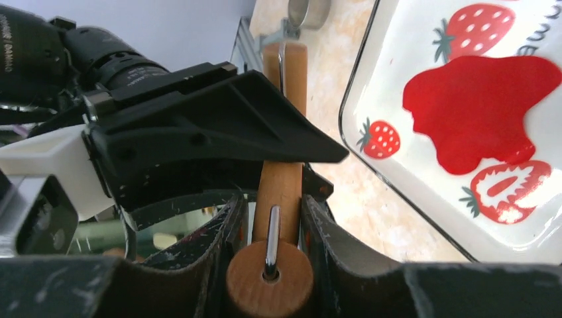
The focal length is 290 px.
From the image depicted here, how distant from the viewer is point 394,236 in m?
0.331

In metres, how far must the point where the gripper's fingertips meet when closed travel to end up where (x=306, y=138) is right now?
0.040

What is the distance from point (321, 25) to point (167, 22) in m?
0.445

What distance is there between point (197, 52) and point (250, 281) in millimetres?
804

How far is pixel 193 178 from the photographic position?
174 mm

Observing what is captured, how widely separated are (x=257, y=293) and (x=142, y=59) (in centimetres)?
17.3

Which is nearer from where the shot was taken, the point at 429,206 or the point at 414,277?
the point at 414,277

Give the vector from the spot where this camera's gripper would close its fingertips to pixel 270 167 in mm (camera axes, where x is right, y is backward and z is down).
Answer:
(-2, -1, -17)

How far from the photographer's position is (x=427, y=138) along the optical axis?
28.4cm

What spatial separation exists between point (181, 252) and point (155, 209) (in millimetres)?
100

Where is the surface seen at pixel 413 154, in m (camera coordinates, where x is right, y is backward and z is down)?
(0.139, -0.298, -0.007)

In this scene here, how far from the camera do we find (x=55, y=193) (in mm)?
134

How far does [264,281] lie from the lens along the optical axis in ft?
0.276

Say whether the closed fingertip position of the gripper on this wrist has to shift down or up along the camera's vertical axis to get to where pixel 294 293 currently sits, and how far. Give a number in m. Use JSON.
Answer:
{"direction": "down", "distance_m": 0.017}

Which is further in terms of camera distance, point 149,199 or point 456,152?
point 456,152

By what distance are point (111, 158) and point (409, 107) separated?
0.914 feet

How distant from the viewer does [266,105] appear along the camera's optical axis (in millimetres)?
165

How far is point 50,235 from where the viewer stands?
0.131 metres

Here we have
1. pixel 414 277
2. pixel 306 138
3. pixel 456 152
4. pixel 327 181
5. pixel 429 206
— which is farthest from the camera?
pixel 429 206

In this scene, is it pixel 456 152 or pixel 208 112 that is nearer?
pixel 208 112

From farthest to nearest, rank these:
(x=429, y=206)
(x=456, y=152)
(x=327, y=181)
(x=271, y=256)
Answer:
(x=429, y=206), (x=456, y=152), (x=327, y=181), (x=271, y=256)

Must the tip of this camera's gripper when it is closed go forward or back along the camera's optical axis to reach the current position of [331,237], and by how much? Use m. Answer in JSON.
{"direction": "back", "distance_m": 0.060}

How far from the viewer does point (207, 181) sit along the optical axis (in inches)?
6.89

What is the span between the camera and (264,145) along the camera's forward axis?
5.87 inches

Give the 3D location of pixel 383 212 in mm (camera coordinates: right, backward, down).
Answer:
(124, -346, 62)

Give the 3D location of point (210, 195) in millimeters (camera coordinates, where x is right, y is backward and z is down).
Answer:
(-43, -174, 21)

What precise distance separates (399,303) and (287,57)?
0.148m
